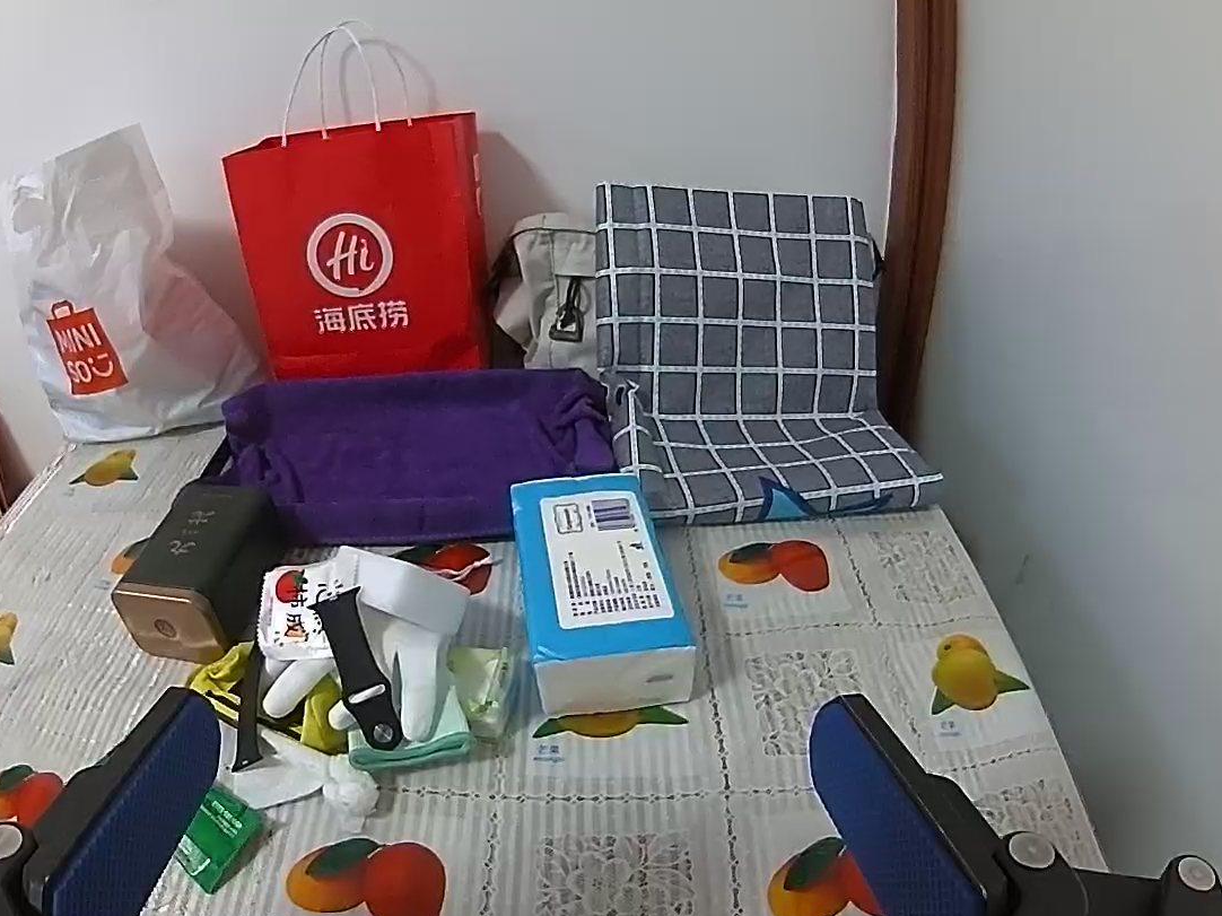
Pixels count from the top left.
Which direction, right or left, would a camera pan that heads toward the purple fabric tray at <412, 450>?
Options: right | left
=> left
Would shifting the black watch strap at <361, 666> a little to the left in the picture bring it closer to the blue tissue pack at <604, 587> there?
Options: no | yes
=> no
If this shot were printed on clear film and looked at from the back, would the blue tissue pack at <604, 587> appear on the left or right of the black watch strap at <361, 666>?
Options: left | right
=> left
